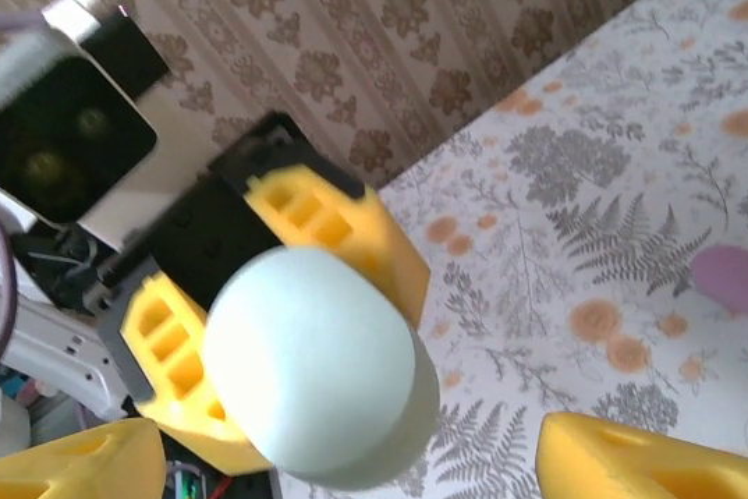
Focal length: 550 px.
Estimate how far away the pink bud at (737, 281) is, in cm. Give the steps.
Physical size ≈ 4.5 cm
Endpoints: (730, 310), (747, 249)
Size in pixels = √((747 − 730)² + (310 − 249)²) = 63 px
Distance from the camera = focal length × physical size / size in pixels = 550 × 4.5 / 63 = 39.3 cm
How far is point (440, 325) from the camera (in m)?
0.54
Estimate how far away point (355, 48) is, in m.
0.72
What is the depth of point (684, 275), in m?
0.43
